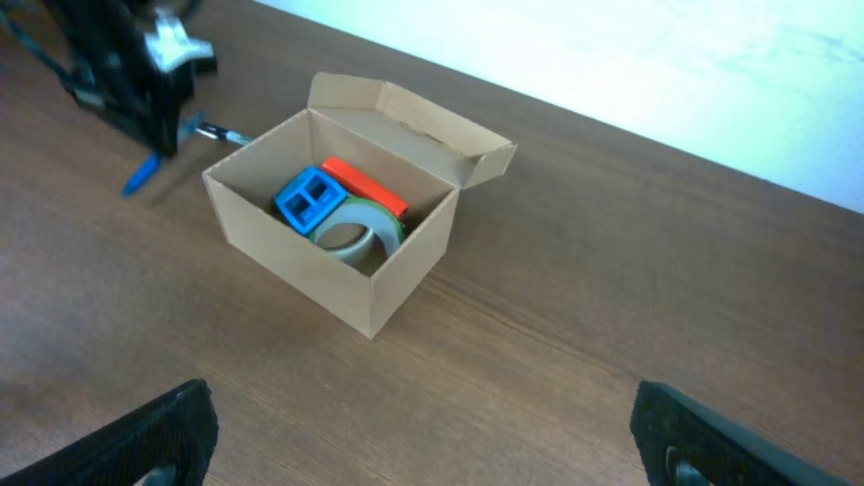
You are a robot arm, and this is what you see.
Measure the sideways offset of the white tape roll at [361, 211] from the jaws.

6.6 cm to the left.

What is the depth gap between the gripper fingertips and the white tape roll at [361, 211], along the approach direction only?

32.2 cm.

How far apart are the jaw tips and the blue block?

33.9 cm.

